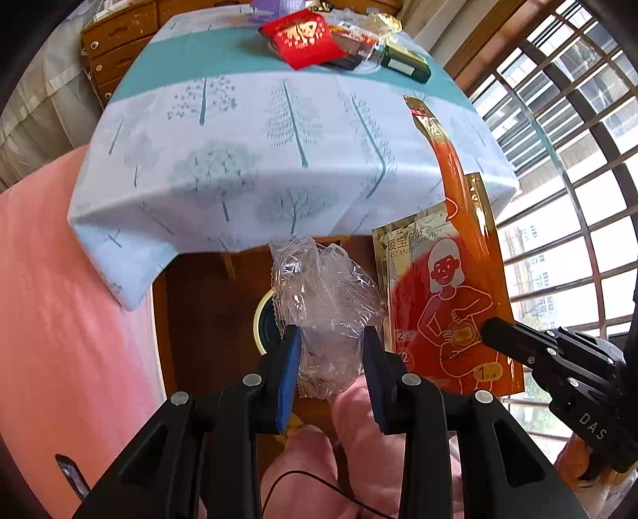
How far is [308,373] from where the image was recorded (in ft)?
0.430

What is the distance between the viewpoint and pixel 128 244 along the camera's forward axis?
22.7 centimetres

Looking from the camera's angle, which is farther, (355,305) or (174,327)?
(174,327)

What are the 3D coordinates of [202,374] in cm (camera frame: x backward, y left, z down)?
(-71.5, 44.0, 35.0)

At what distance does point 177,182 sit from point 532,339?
0.297 m

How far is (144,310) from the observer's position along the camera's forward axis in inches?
15.91

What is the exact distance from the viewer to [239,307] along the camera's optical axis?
0.810 meters

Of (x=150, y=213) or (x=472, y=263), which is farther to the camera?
(x=150, y=213)

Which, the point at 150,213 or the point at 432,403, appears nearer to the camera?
the point at 432,403

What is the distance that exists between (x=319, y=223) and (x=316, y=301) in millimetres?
210

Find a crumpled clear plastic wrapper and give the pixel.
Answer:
[325,303]

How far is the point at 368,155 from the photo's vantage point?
0.241 metres

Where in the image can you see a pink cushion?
[60,319]

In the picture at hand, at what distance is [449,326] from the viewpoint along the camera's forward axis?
0.151 metres

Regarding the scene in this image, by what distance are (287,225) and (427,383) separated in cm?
26.4

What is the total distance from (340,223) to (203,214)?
0.183m

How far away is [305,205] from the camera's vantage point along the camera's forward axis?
10.47 inches

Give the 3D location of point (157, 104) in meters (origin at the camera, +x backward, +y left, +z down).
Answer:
(-0.191, 0.214, -0.211)

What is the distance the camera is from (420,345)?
6.66 inches
